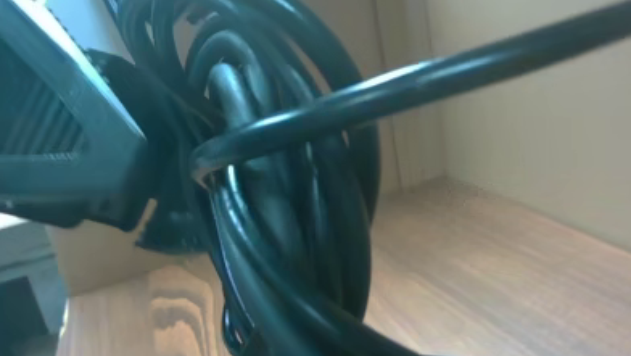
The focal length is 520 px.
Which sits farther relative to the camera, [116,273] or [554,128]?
[116,273]

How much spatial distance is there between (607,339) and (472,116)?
49.7 cm

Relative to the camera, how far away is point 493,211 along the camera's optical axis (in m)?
0.946

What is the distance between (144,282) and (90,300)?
3.66 inches

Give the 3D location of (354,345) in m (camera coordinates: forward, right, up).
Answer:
(0.072, 0.005, -0.022)

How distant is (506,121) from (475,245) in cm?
22.8

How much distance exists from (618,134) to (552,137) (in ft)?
0.392

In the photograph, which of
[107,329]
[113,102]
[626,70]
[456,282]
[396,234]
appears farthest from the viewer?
[396,234]

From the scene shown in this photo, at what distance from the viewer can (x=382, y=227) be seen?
38.24 inches

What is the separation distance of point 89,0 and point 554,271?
715 mm

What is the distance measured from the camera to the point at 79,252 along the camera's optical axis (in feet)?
3.082

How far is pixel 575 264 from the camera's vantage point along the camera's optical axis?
744 millimetres

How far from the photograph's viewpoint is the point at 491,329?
0.654 meters

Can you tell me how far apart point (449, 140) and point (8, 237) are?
177.1 cm

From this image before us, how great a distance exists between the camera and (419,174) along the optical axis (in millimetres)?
1115

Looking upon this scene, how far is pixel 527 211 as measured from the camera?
92.1cm

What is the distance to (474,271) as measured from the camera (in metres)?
0.781

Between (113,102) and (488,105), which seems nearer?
(113,102)

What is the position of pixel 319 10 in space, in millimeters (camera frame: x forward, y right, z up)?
(969, 8, 316)

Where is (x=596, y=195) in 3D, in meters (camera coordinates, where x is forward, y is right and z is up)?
(0.777, 0.417, -0.026)

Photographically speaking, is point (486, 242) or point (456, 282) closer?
point (456, 282)

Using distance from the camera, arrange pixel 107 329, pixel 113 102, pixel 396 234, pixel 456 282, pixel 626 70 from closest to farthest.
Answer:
pixel 113 102 → pixel 626 70 → pixel 456 282 → pixel 107 329 → pixel 396 234

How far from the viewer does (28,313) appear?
213.8 cm
